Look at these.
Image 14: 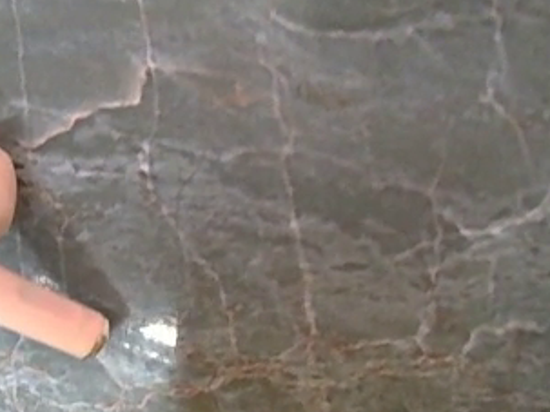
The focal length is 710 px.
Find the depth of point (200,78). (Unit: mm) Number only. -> 79
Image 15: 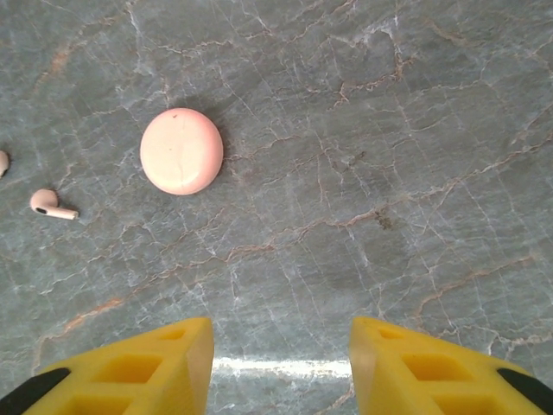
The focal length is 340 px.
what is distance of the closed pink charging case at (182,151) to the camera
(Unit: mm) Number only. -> 184
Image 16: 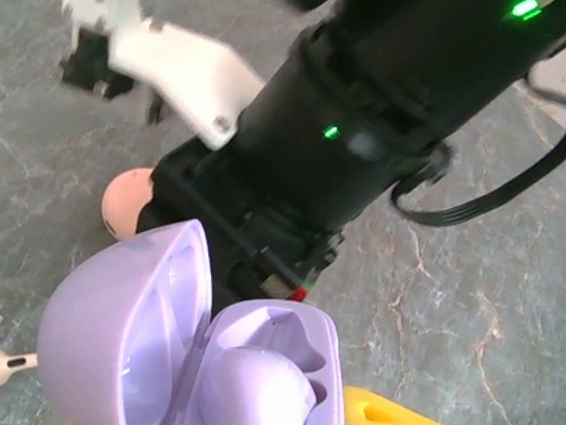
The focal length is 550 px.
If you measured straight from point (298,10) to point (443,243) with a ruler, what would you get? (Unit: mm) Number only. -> 295
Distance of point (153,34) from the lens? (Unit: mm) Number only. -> 208
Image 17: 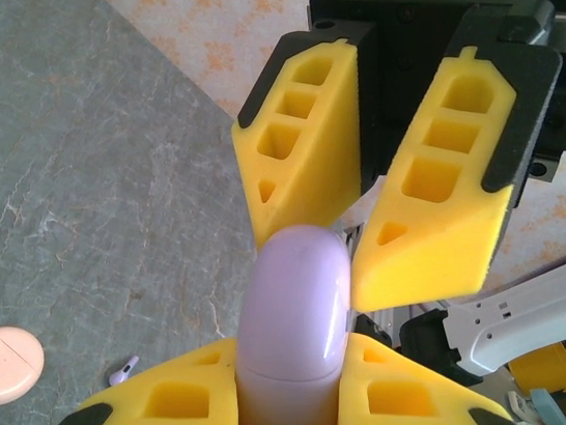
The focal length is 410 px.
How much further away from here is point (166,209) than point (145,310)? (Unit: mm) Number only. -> 81
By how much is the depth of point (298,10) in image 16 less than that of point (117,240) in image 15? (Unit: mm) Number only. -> 74
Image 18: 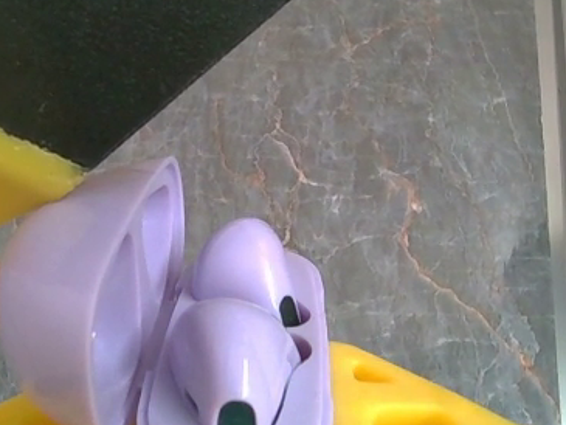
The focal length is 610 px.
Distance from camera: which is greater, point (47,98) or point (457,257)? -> point (457,257)
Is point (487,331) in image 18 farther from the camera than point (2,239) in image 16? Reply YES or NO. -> YES
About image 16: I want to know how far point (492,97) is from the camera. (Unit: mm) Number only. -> 163
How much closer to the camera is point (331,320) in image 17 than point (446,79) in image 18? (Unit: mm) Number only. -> 352
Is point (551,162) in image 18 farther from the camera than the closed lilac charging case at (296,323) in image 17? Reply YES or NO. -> YES
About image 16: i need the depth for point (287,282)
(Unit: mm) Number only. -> 177
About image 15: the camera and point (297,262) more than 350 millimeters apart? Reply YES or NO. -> NO
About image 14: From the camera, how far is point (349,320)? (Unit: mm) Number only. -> 83
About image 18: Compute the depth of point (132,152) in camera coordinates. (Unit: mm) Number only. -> 349
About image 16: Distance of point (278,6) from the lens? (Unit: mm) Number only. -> 505
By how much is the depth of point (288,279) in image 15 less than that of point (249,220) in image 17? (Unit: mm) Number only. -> 350
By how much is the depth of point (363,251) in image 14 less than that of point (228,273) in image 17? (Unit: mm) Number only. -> 389
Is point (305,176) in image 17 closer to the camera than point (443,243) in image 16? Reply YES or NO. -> YES
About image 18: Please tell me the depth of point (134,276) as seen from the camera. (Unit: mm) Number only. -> 75
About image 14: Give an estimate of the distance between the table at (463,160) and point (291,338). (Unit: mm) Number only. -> 29
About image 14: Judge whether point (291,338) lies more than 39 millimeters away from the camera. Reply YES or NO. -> YES
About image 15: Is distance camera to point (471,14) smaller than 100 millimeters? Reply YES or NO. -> NO
